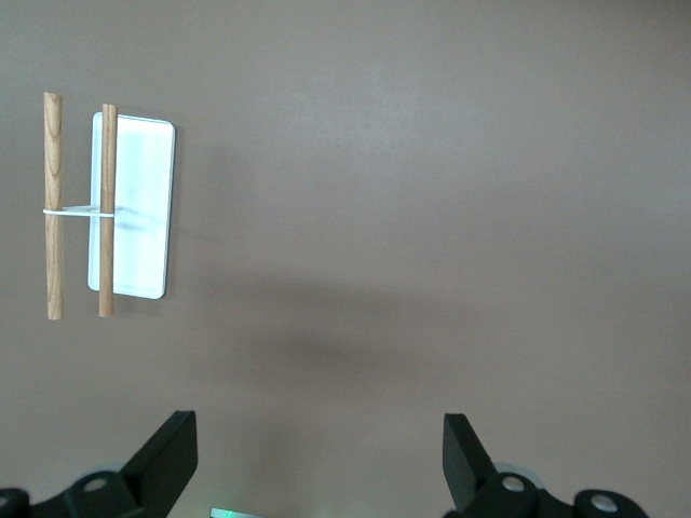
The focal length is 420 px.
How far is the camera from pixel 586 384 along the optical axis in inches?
23.04

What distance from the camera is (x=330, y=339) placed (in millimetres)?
588

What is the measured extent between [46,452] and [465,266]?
69.0 cm

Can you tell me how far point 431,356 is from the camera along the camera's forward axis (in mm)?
587

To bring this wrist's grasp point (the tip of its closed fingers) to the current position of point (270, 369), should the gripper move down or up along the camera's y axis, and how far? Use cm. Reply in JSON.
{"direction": "down", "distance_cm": 9.0}

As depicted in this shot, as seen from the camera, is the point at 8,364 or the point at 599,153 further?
the point at 8,364

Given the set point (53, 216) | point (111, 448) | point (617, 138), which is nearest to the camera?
point (53, 216)

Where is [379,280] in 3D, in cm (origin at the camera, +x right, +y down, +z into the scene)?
(4.2, 2.2, 57.1)

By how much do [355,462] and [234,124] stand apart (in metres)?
0.509

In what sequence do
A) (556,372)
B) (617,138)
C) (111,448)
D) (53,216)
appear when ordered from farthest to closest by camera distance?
(111,448) > (556,372) > (617,138) > (53,216)

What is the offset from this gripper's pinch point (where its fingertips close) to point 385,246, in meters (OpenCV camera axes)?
(0.060, -0.085, 0.398)

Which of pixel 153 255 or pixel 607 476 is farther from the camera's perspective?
pixel 607 476

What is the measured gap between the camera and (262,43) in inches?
20.60

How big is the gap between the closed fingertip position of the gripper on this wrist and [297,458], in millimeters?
517

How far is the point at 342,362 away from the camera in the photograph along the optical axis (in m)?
0.594

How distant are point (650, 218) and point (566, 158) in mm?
139

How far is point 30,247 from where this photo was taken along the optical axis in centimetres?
58.2

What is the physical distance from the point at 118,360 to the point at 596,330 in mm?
681

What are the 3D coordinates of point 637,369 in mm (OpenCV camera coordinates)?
(403, 148, 578)

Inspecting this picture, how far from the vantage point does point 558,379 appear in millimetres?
585

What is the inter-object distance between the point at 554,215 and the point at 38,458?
2.751ft

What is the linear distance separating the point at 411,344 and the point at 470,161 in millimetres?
259

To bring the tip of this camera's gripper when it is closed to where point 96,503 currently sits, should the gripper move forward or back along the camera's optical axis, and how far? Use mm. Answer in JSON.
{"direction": "back", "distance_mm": 67}

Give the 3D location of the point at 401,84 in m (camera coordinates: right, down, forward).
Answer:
(0.066, -0.226, 0.525)

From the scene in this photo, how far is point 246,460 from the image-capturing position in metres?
0.627

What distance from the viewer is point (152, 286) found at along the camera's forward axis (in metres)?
0.580
